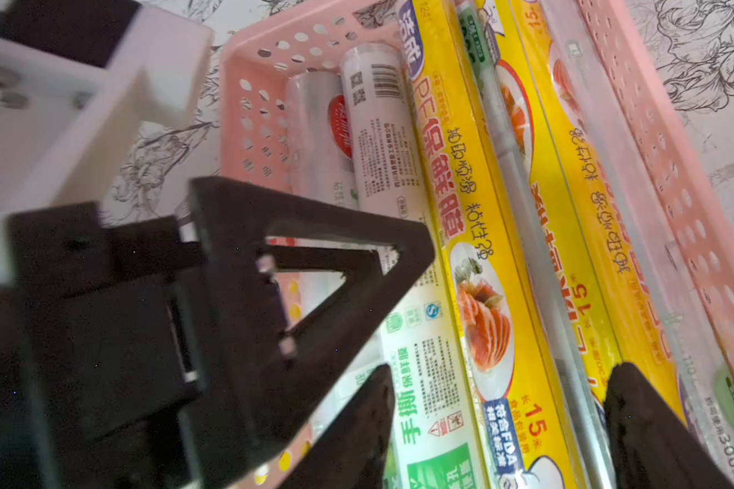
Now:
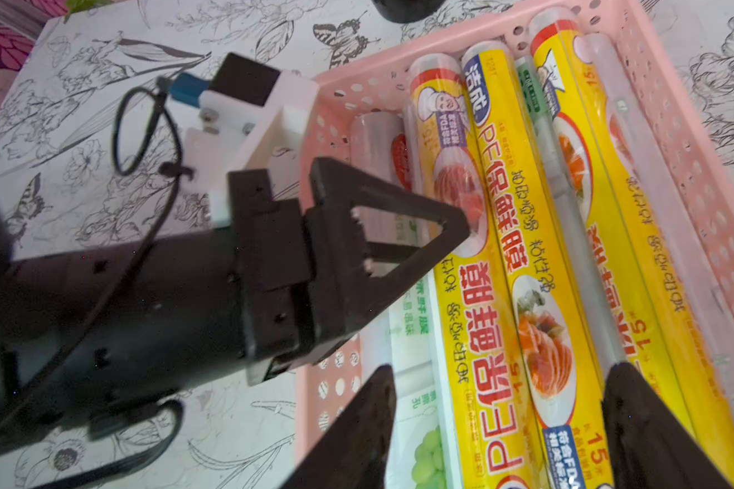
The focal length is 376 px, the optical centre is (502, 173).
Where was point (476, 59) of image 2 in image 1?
[409, 5]
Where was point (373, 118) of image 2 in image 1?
[308, 79]
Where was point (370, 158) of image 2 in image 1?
[307, 124]
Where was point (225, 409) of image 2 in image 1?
hidden
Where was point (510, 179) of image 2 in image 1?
[446, 138]
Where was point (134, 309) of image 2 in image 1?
moved
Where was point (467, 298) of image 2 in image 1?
hidden
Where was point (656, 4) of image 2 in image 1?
out of view
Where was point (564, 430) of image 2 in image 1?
[502, 404]
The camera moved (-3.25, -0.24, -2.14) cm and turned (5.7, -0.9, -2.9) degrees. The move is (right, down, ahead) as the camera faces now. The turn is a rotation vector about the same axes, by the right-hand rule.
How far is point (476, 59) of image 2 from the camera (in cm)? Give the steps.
Same point in image 1: (409, 5)
Lens distortion: small, but non-square pixels can throw off triangulation
Depth by eye ≈ 27.2 cm
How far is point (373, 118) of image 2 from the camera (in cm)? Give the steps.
Same point in image 1: (308, 79)
Lens distortion: small
With the camera's turn undone = (308, 79) rotated by (-5.7, 0.9, 2.9) degrees = (323, 109)
Disparity in x = 323 - 373 = -50 px
Pixels from centre = 323 - 502 = -179 px
Depth = (focal length × move right - pixels from centre × move ahead) / disparity = (376 × (-3.25) - (-179) × (-2.14)) / (-50) = (-1222 - 383.06) / (-50) = -1605.06 / (-50) = 32.1 cm
